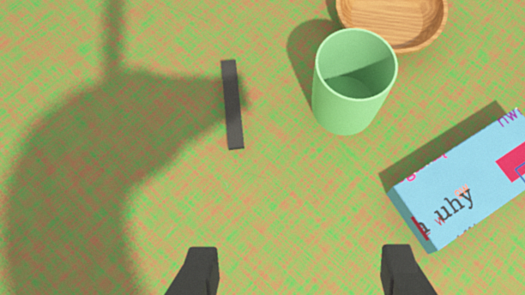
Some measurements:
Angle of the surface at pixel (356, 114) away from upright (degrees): 1°
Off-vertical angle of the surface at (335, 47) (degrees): 1°
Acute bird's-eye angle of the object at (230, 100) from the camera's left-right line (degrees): 84°
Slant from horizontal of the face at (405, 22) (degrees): 0°
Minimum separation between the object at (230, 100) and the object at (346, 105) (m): 0.06 meters
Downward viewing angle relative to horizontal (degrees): 72°
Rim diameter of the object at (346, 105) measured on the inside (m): 0.06 meters
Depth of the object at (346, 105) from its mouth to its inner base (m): 0.08 meters
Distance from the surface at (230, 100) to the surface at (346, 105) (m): 0.12 meters
